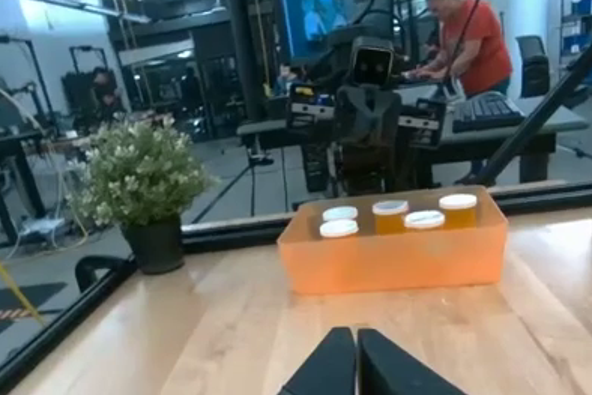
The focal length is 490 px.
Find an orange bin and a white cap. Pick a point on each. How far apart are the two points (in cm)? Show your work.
Orange bin: pixel (365, 262), depth ≈ 53.6 cm
White cap: pixel (430, 218), depth ≈ 55.4 cm
Difference across the image ≈ 9.0 cm
Depth difference = 55.4 − 53.6 = 1.8 cm
Straight-line distance = √(difference across the image² + depth difference²) = √(9.0² + 1.8²) = 9.2 cm
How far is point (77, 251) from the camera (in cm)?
365.0
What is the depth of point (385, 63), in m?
0.561
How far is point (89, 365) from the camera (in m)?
0.489
